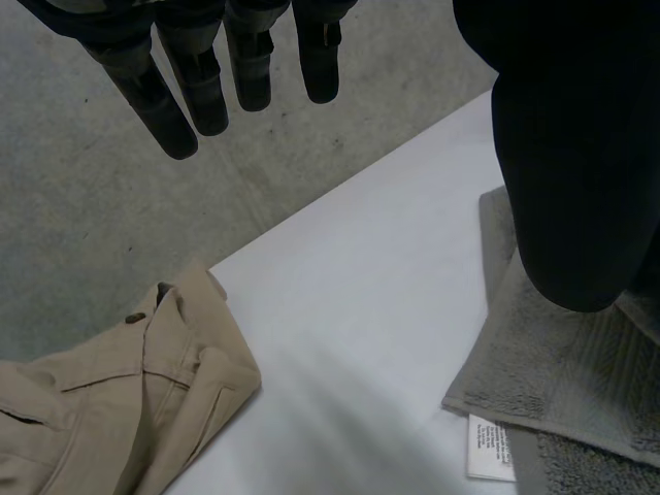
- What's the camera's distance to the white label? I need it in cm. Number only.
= 22.4
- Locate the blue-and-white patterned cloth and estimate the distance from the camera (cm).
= blue-and-white patterned cloth not visible
